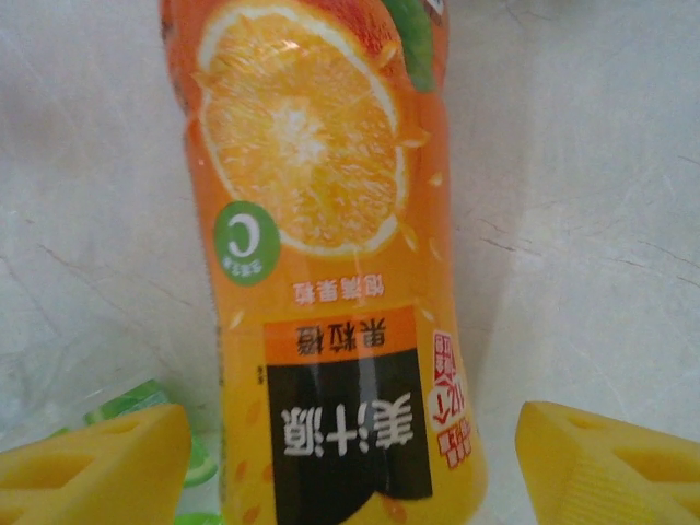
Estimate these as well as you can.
Say the depth of the orange-juice bottle @ (328, 273). Measure in mm. No need to be exact.

Looks like 76 mm.

What's the extra depth of pixel (152, 298) beyond pixel (243, 109)? Measure in mm. No need to be exact.

Something like 71 mm.

Checking: how far is pixel (401, 127) from my camera right now? Measure in mm. No need to be exact.

Around 77 mm.

Which one is more in the foreground, pixel (626, 322) or pixel (340, 342)?

Pixel (340, 342) is the nearer one.

How far are pixel (152, 298) and the orange-juice bottle @ (328, 273) from each other? Measure in mm. No need to be exact.

It's about 95 mm.

